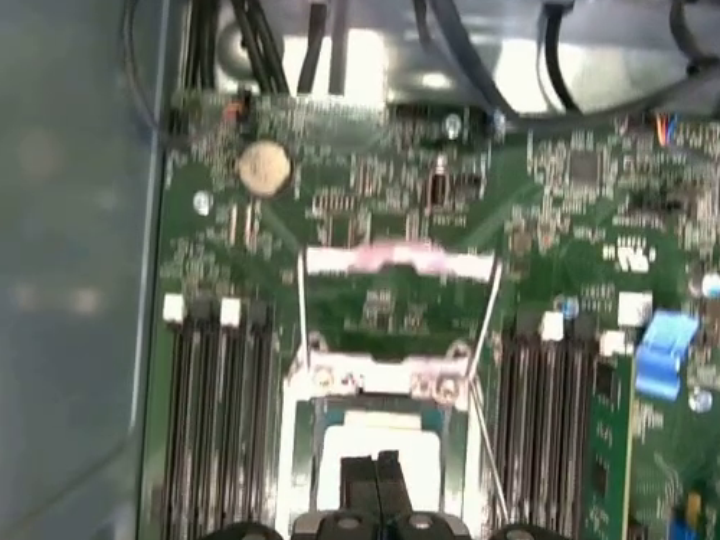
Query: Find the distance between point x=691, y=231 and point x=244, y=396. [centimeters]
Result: About 18.3 cm apart.
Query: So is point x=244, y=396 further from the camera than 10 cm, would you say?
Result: yep
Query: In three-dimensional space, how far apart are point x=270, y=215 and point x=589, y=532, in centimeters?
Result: Around 16.5 cm.
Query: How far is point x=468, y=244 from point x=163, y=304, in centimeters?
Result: Straight line: 11.9 cm.
